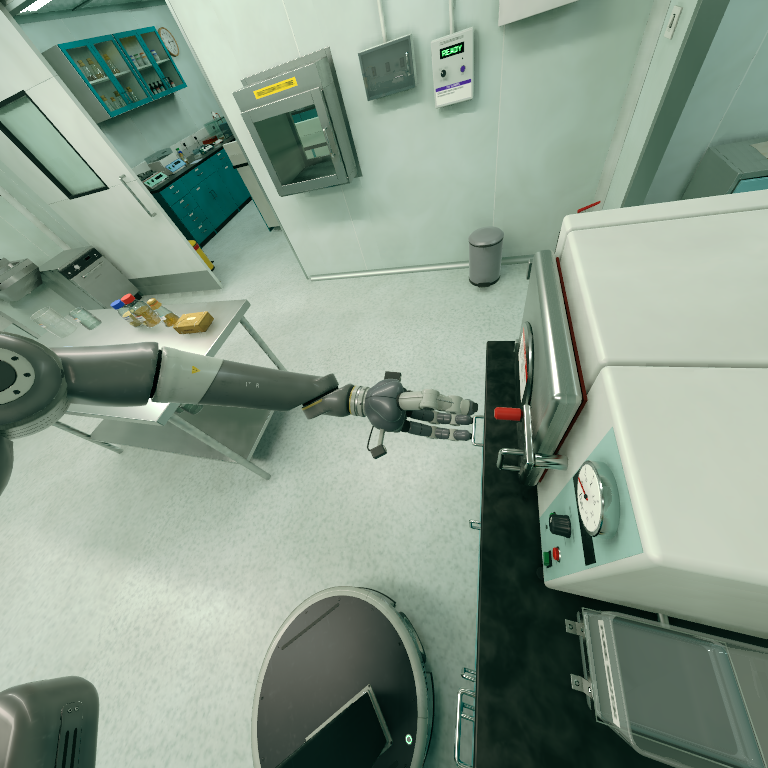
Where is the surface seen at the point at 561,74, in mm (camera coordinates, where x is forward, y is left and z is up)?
(1570, -968, 1687)

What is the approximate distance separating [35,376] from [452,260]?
2.706 meters

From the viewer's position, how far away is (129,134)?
13.396 ft

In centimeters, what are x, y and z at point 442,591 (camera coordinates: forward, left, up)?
(123.9, -25.2, -89.2)

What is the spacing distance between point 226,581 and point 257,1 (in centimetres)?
313.3

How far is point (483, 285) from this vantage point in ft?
7.527

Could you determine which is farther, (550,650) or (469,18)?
(469,18)

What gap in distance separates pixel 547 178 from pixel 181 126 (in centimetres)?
600.1

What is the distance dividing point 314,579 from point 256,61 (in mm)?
3013

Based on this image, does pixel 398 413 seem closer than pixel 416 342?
Yes

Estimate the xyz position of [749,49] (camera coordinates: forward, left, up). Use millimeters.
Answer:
(1381, -1752, 1604)

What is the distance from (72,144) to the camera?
241.7cm

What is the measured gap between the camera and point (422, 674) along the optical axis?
924 mm

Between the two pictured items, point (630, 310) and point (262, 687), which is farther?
point (262, 687)

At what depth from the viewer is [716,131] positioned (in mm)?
1614

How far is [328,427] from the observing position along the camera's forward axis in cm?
188.9

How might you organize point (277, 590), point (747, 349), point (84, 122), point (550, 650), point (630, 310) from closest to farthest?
point (747, 349) < point (630, 310) < point (550, 650) < point (277, 590) < point (84, 122)

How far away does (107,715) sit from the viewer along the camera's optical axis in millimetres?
1259

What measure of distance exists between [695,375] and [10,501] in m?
3.772

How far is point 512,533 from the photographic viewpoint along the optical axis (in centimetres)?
61.0

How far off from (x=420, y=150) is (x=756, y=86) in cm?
172.2

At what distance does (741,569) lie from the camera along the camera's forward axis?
203 millimetres

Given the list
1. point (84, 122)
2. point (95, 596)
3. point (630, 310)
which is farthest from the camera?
point (84, 122)
